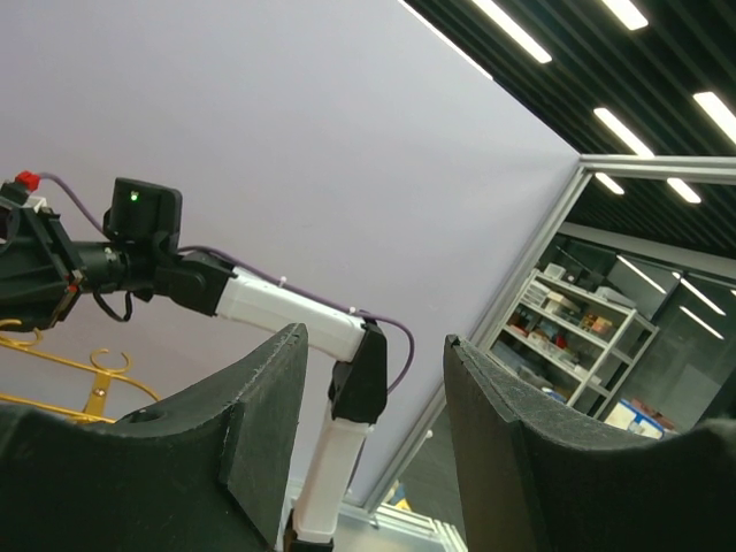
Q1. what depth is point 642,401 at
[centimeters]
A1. 400.0 centimeters

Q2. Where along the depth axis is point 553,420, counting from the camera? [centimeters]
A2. 7.6 centimeters

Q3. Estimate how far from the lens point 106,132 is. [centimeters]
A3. 70.5 centimeters

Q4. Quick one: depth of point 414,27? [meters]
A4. 0.790 meters

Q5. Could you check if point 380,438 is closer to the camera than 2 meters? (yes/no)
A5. Yes

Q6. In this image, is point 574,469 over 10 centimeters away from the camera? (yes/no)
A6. No

